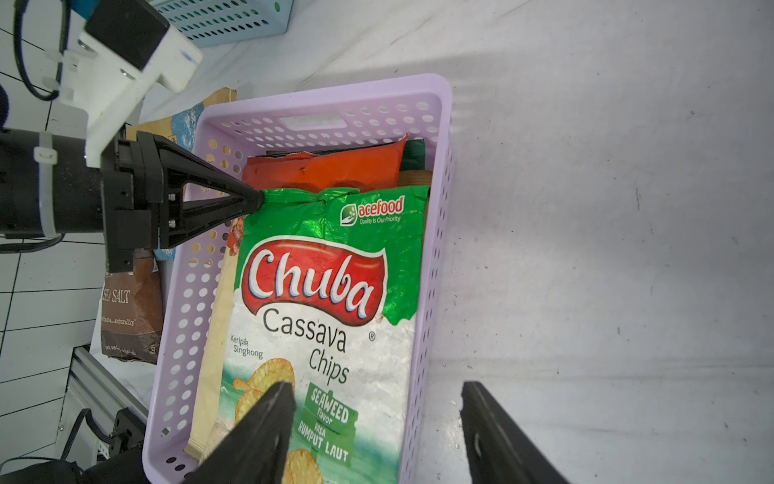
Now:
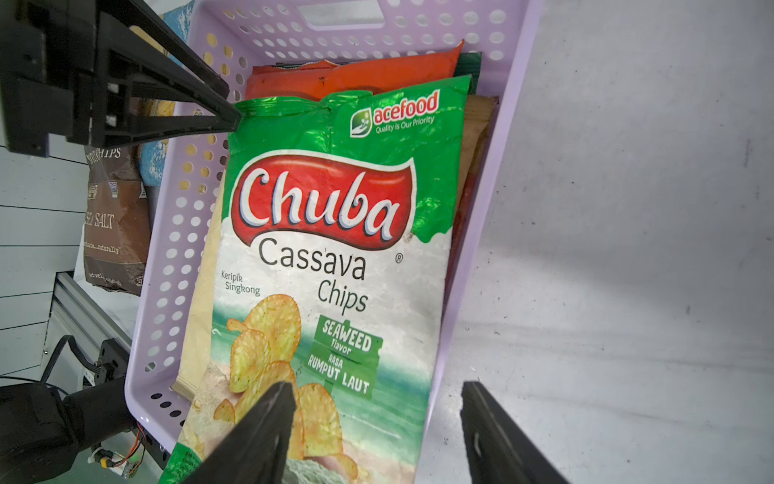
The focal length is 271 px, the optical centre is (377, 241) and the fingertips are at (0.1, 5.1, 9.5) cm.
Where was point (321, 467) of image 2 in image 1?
out of view
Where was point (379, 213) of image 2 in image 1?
[358, 293]
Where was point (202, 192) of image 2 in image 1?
[209, 266]
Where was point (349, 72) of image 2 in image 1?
[323, 163]
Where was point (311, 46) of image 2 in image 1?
[293, 139]
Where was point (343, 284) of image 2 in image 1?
[330, 355]
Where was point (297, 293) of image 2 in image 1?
[293, 358]
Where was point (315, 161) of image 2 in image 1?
[312, 245]
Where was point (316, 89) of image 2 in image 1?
[298, 177]
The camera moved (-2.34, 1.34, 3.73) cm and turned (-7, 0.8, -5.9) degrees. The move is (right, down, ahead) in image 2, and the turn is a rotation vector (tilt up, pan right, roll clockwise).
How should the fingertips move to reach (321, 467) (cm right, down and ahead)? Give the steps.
Same point in image 1: out of view, so can't triangulate
Depth by eye ≈ 16.0 cm
Right of the camera ≈ -3.3 cm
Down from the camera ≈ 12.4 cm
Offset = (right, down, depth) - fingertips = (-3.3, 12.4, 16.0) - (0.1, 5.1, 9.5) = (-3.4, 7.3, 6.5) cm
Is that point where the fingertips would close? no
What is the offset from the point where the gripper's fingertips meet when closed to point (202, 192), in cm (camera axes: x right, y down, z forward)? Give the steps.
Same point in image 1: (209, 266)
Lens distortion: small, but non-square pixels can throw off triangulation
Depth by eye ≈ 25.2 cm
Right of the camera ≈ -16.2 cm
Down from the camera ≈ -4.3 cm
Offset = (right, down, depth) - fingertips = (-16.2, -4.3, 25.2) - (0.1, 5.1, 9.5) = (-16.3, -9.4, 15.7) cm
Is that point where the fingertips would close? no
